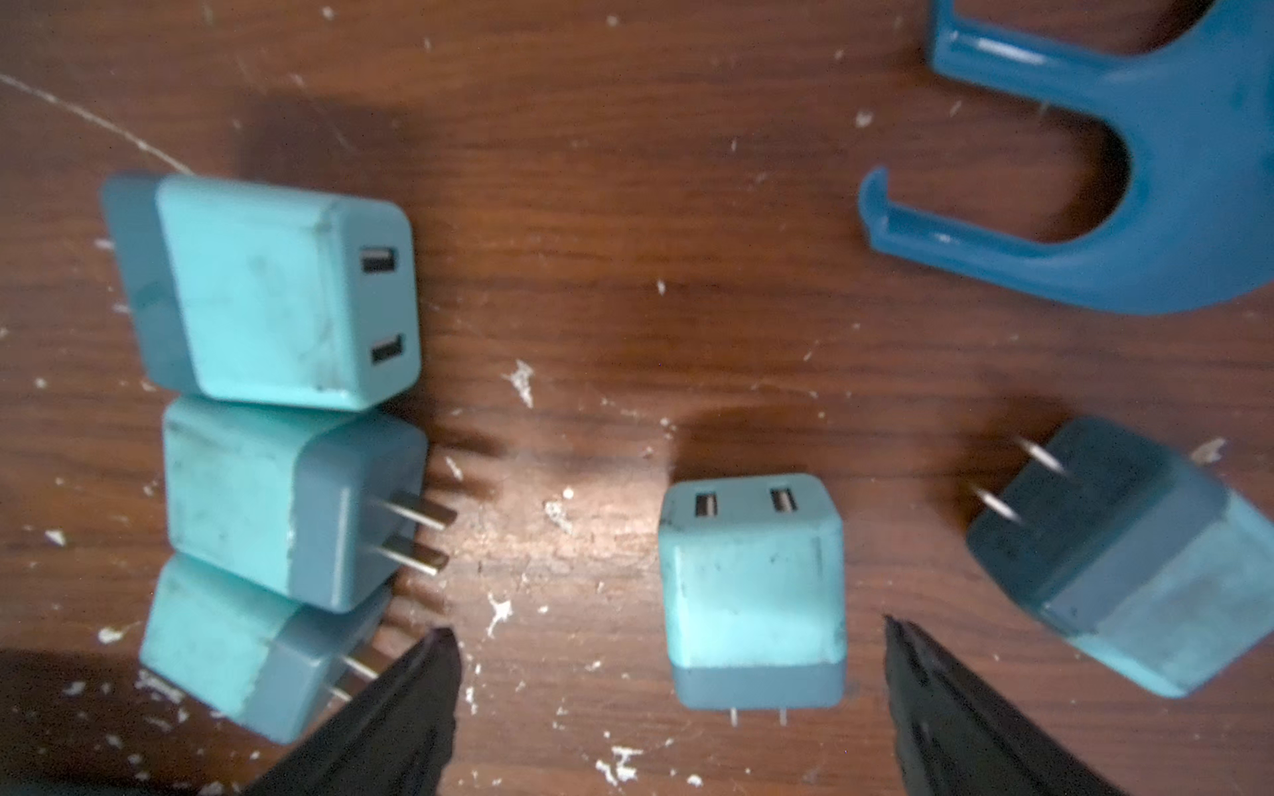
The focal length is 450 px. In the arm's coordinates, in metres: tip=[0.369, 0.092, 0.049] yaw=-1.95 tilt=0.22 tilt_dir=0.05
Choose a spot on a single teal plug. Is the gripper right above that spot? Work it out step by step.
Single teal plug: pixel (750, 594)
Where the gripper would land: (655, 639)
Error right in the picture ≈ 0.020 m
Error up in the picture ≈ 0.013 m
Picture right, in the arm's axes = (cos(yaw), sin(yaw)) = (cos(-1.95), sin(-1.95)) = (-0.370, -0.929)
Picture up, in the arm's axes = (-sin(yaw), cos(yaw)) = (0.929, -0.370)
Move = error right * picture right + error up * picture up = 0.020 * (-0.370, -0.929) + 0.013 * (0.929, -0.370) = (0.005, -0.023) m
Target = tip + move = (0.369, 0.092) + (0.005, -0.023) = (0.374, 0.069) m
Distance to move = sqrt(0.005^2 + (-0.023)^2) = 0.024 m
Lined up (within 0.02 m)? 0.024 >= 0.02, so no
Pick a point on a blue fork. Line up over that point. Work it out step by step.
Blue fork: pixel (1136, 229)
Where the gripper would land: (655, 639)
Error right in the picture ≈ 0.092 m
Error up in the picture ≈ 0.083 m
Picture right, in the arm's axes = (cos(yaw), sin(yaw)) = (cos(-1.95), sin(-1.95)) = (-0.370, -0.929)
Picture up, in the arm's axes = (-sin(yaw), cos(yaw)) = (0.929, -0.370)
Move = error right * picture right + error up * picture up = 0.092 * (-0.370, -0.929) + 0.083 * (0.929, -0.370) = (0.043, -0.116) m
Target = tip + move = (0.369, 0.092) + (0.043, -0.116) = (0.412, -0.024) m
Distance to move = sqrt(0.043^2 + (-0.116)^2) = 0.124 m
Lined up to begin with (within 0.02 m)? 0.124 >= 0.02, so no
